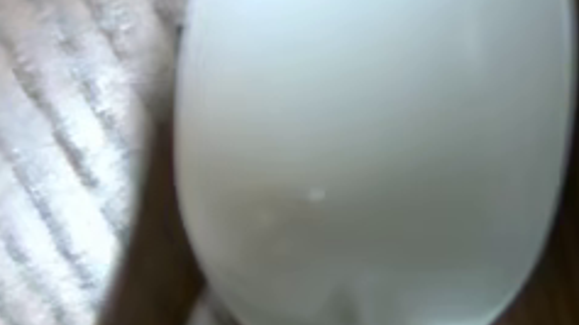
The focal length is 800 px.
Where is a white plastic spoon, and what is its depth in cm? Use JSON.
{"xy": [367, 116], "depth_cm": 7.8}
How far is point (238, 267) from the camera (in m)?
0.086
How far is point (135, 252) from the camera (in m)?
0.088
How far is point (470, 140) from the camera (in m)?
0.078
